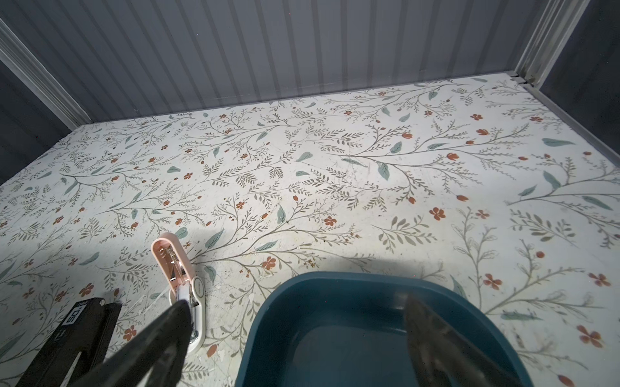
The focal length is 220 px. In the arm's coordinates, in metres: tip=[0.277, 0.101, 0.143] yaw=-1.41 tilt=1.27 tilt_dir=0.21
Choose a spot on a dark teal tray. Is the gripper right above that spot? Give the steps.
Dark teal tray: at (335, 281)
Spot straight below the gripper: (323, 367)
Offset right in the image ~ 0.019 m
Offset up in the image ~ 0.042 m
Image right, in the arm's axes = (cos(yaw), sin(yaw)) = (cos(-1.41), sin(-1.41)) = (0.160, -0.987)
Image up, in the arm's axes = (-sin(yaw), cos(yaw)) = (0.987, 0.160)
Move = offset right * image right + offset up * image up = 0.019 * (0.160, -0.987) + 0.042 * (0.987, 0.160) = (0.044, -0.012) m
Target = tip + move = (0.277, 0.101) + (0.044, -0.012) = (0.321, 0.089) m
Distance to move = sqrt(0.044**2 + (-0.012)**2) = 0.046 m
Lined up (within 0.02 m)? 0.046 >= 0.02, so no
